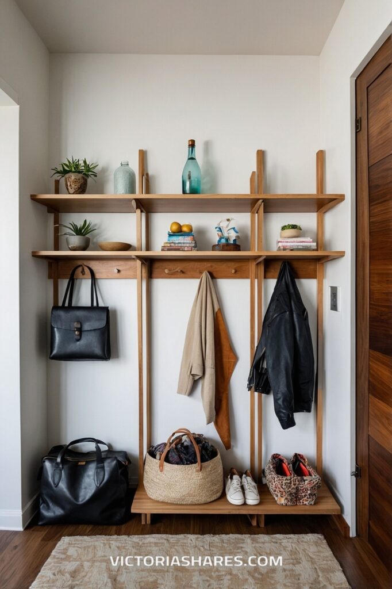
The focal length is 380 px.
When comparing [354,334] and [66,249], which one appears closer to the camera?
[354,334]

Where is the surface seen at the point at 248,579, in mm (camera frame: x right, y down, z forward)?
(223, 1219, 1629)

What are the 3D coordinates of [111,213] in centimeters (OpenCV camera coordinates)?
(-52, -50, 235)

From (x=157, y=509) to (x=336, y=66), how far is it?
252 cm

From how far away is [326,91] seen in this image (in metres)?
2.19

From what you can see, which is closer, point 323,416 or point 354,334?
point 354,334

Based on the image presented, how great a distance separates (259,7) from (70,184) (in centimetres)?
134

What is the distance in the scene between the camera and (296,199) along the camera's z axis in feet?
6.71

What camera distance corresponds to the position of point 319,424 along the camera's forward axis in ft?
7.35

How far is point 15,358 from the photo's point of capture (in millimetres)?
1973

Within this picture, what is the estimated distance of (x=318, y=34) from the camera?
212cm

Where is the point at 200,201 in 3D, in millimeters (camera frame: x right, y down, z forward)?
(23, -508, 2070)

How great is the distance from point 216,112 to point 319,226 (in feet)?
3.08

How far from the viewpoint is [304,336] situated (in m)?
2.09

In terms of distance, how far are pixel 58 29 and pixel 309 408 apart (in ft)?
8.27

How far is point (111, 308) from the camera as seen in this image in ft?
7.69

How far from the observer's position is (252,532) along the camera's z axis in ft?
6.40

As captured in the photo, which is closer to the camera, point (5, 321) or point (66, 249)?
point (5, 321)

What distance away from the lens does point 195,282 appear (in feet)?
7.63

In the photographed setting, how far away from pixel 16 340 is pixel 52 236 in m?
0.69

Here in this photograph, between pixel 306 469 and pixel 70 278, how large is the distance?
1746 mm
